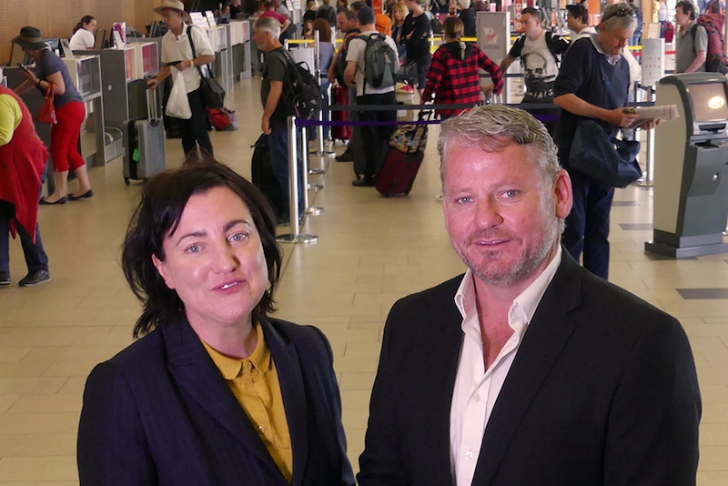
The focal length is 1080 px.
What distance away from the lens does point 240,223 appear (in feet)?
7.17

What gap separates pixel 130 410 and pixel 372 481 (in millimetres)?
492

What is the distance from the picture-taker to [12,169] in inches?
273

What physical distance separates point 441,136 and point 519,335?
406mm

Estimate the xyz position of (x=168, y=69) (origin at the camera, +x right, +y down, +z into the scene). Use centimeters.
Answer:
(-198, -176, 1100)

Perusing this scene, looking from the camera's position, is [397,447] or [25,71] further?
[25,71]

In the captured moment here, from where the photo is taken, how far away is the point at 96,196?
1049 cm

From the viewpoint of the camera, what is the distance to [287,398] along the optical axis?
220cm

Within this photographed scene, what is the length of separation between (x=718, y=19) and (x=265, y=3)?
1540cm

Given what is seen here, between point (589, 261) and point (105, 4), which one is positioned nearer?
point (589, 261)

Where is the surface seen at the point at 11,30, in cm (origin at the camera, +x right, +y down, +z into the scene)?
(-514, -310, 1578)

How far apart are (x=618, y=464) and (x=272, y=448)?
71 cm

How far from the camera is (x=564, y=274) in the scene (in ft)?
6.53

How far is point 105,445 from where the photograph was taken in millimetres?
2068

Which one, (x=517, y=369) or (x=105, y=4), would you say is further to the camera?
(x=105, y=4)

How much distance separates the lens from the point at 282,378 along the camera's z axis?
2.22 m

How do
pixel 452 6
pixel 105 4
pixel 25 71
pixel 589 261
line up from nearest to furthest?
1. pixel 589 261
2. pixel 25 71
3. pixel 105 4
4. pixel 452 6

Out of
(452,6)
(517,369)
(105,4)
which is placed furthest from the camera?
(452,6)

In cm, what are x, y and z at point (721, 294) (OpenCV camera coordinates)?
(217, 31, 655)

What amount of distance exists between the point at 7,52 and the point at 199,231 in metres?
14.4

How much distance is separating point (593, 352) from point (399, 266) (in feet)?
18.5

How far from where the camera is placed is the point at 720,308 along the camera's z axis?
627cm

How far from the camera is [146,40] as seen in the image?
16.2m
